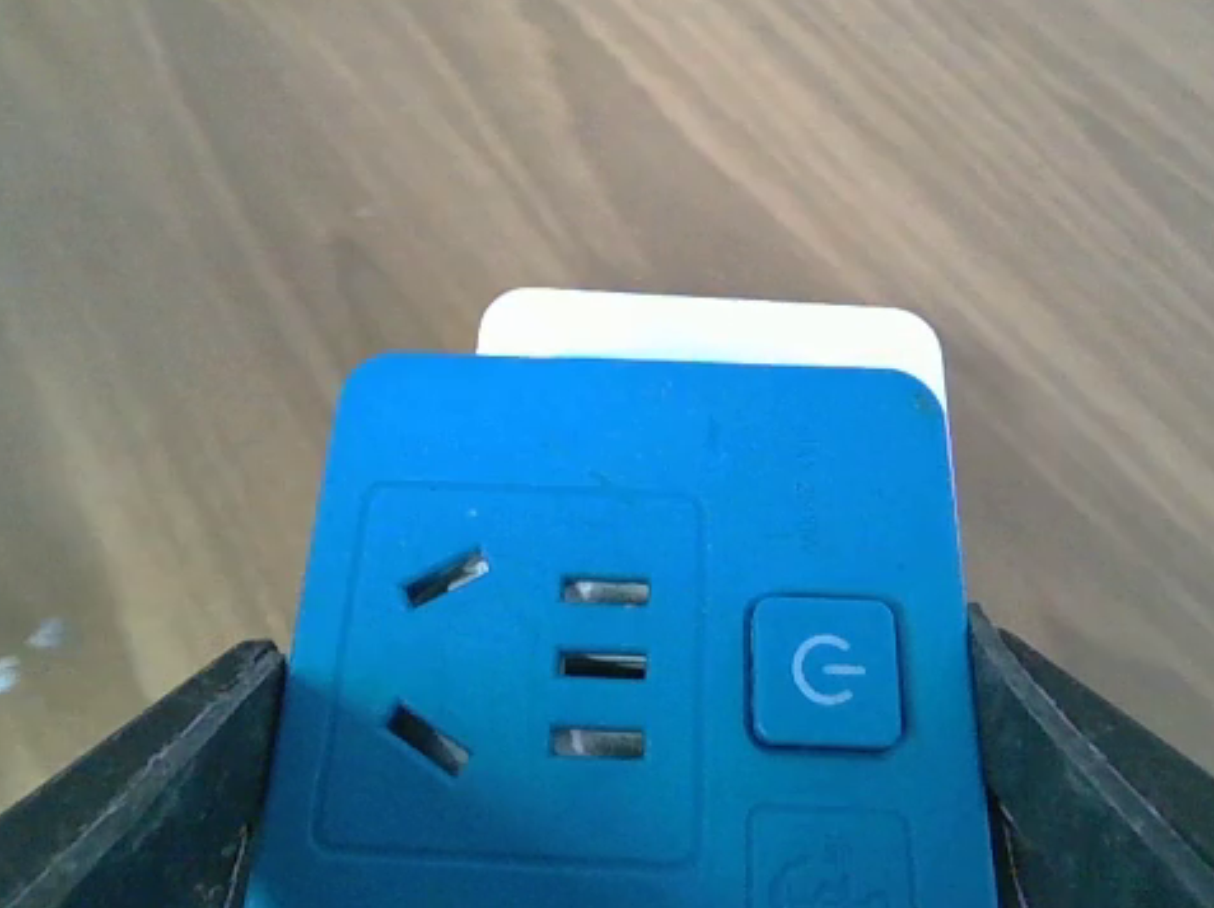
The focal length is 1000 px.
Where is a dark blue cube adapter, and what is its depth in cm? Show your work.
Pixel: (629, 698)
Edge pixels: (293, 657), (965, 657)
Span in pixels = 965 - 293 = 672 px
Physical span ≈ 5.7 cm
Depth = focal length * physical span / span in pixels = 1000 * 5.7 / 672 = 8.5 cm
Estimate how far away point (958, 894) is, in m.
0.08
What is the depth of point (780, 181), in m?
0.22
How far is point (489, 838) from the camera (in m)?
0.08
